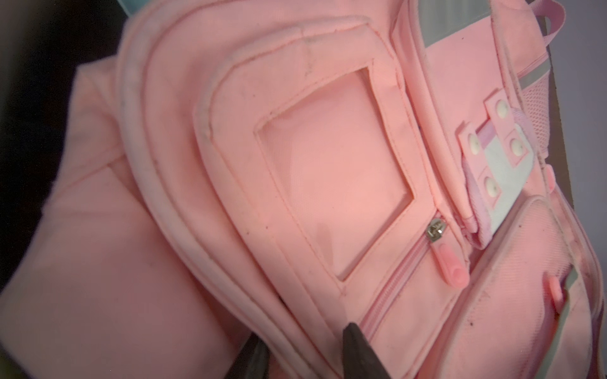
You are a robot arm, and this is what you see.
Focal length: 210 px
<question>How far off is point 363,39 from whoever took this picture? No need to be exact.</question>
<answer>~11 centimeters.</answer>
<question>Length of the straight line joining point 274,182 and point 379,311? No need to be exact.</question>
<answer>~8 centimeters.</answer>
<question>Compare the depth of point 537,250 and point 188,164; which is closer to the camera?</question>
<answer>Point 188,164.</answer>
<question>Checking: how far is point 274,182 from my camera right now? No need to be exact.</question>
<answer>~8 centimeters.</answer>
